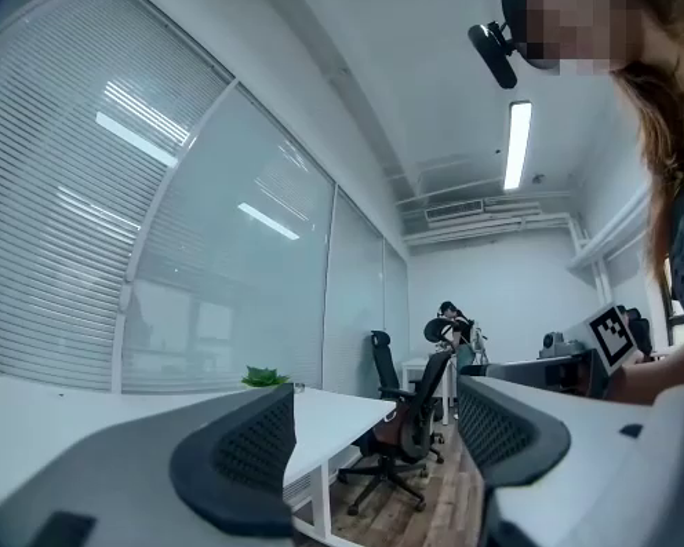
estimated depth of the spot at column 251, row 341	1.0 m.
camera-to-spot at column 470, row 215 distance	2.8 m.
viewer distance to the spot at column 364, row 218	2.2 m.
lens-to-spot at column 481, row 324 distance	2.7 m.
